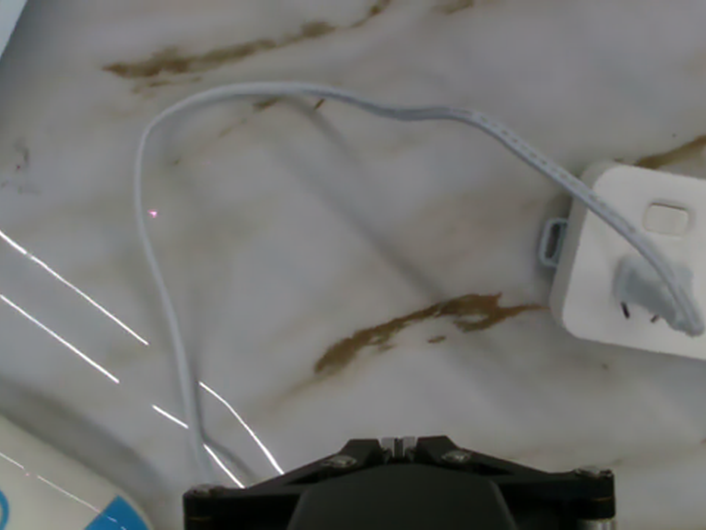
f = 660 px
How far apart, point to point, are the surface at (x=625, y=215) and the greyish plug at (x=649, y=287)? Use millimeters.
31 millimeters

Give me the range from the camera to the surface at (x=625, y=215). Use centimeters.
26 centimeters

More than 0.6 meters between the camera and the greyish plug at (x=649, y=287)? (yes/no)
no

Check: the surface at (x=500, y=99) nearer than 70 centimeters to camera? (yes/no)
yes

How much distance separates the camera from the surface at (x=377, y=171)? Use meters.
0.29 meters

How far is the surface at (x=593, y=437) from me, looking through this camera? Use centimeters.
31 centimeters

